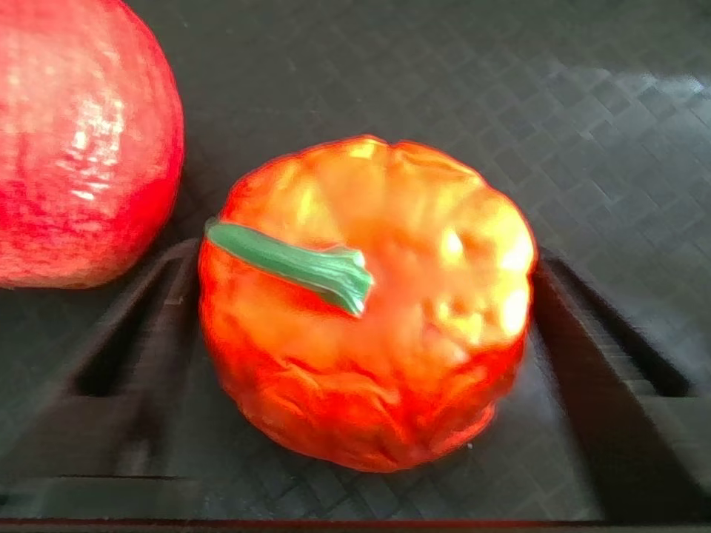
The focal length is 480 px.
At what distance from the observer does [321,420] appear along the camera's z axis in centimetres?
8.9

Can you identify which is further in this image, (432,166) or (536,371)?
(536,371)

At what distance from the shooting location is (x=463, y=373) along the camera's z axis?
9.0 cm

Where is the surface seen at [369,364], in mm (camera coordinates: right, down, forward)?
(2, 18, 88)

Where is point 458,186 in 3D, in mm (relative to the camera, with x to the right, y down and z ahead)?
(21, -16, 101)

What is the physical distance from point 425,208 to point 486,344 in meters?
0.03

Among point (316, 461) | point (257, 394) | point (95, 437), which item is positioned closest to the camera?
point (95, 437)

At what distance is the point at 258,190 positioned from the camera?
10.1 centimetres

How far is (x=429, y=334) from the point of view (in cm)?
9.0

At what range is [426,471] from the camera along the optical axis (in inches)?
5.35

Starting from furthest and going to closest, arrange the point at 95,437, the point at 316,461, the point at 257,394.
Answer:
the point at 316,461 > the point at 257,394 > the point at 95,437

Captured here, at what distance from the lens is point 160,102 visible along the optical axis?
4.31 inches

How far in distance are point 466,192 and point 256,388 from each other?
0.191ft

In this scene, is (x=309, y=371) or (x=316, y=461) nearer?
(x=309, y=371)

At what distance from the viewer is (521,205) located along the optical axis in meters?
0.16

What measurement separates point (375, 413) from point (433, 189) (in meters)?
0.05

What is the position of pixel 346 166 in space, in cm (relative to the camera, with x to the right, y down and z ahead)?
(-0.2, -2.1, 10.1)

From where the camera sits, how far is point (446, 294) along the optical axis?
0.302 feet

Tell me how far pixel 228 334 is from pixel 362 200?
1.49 inches

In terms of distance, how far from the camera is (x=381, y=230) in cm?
9.5
